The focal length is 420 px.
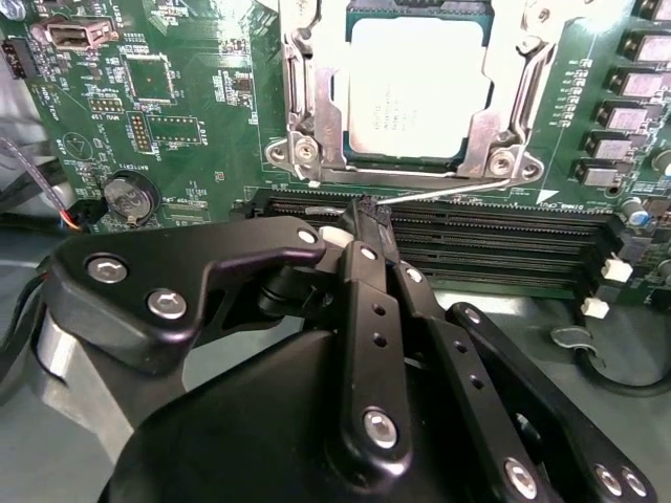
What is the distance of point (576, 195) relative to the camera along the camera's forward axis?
0.15 metres

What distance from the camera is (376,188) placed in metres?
0.16

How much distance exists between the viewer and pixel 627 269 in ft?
0.49

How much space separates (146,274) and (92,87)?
0.12 metres

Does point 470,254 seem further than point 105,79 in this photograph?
Yes

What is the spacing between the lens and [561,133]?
0.14 meters

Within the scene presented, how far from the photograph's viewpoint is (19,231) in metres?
0.22

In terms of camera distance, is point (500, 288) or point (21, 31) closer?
point (21, 31)

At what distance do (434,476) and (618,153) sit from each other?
0.12 metres

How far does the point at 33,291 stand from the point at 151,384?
0.534 ft

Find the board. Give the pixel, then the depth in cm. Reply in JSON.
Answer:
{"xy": [190, 63], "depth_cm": 14.3}

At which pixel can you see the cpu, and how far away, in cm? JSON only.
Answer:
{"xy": [418, 88], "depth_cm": 13.1}

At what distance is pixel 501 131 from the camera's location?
0.450 feet

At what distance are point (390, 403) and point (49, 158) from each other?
0.20m

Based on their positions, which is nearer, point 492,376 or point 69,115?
point 492,376

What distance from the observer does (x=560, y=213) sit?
159 millimetres

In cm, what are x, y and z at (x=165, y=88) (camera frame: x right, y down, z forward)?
(-6.2, -5.8, 15.0)

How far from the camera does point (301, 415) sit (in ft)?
0.22

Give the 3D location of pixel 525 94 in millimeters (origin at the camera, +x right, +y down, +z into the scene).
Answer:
(60, -49, 129)
